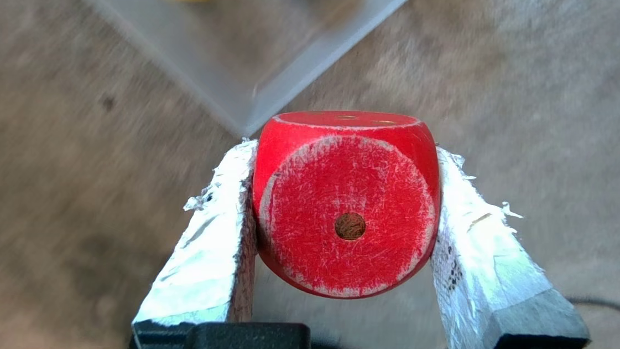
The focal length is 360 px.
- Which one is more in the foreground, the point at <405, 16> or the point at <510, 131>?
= point at <405, 16>
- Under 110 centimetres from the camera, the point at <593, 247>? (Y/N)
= Y.
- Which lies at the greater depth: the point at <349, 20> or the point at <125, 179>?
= point at <125, 179>
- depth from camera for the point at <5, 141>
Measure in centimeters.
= 43.2
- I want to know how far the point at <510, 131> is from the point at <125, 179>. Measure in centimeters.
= 47.5
